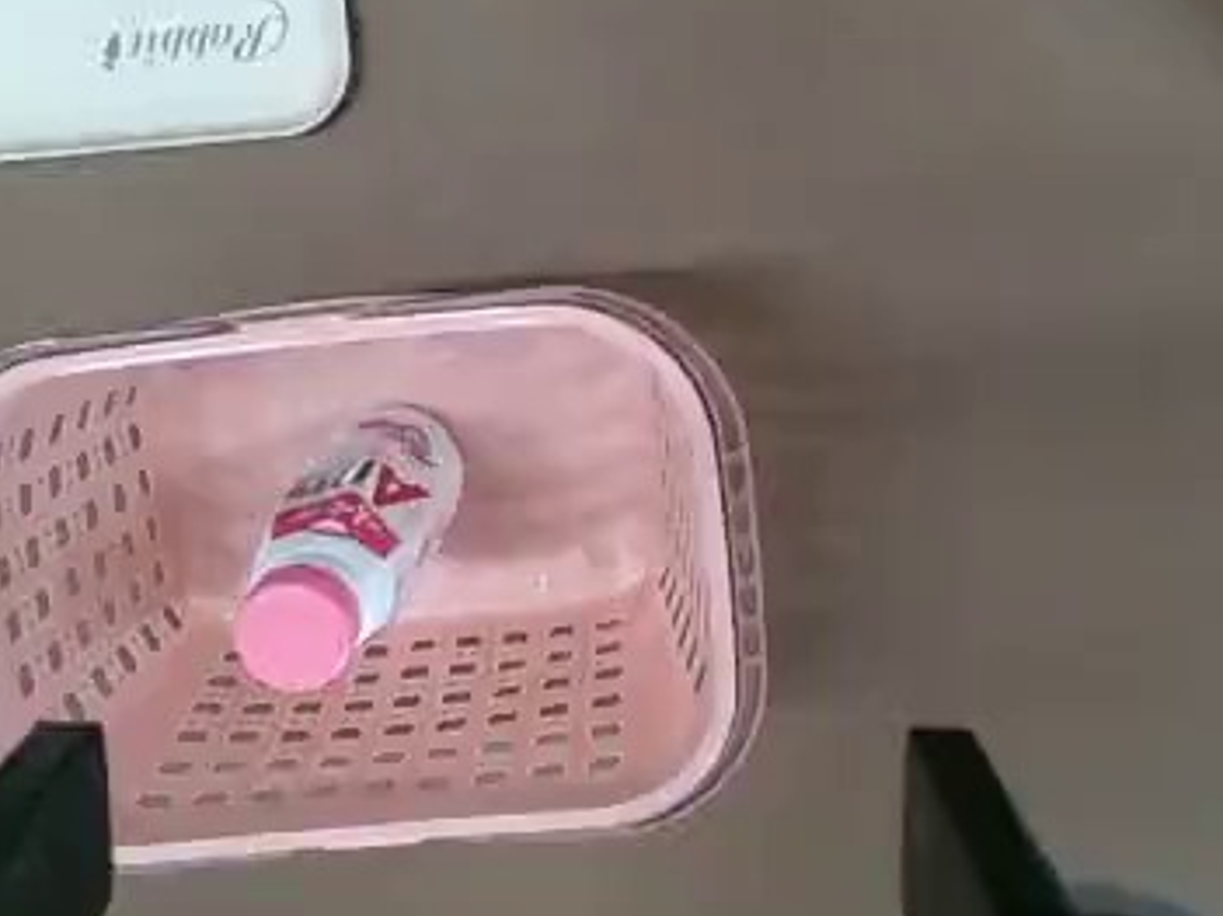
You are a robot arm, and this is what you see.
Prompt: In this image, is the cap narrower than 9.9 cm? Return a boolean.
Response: true

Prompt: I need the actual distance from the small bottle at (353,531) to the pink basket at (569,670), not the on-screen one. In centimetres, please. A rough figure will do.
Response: Looks like 15 cm.

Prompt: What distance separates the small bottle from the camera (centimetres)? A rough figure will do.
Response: Close to 48 cm.

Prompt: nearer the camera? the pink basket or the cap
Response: I'd say the cap.

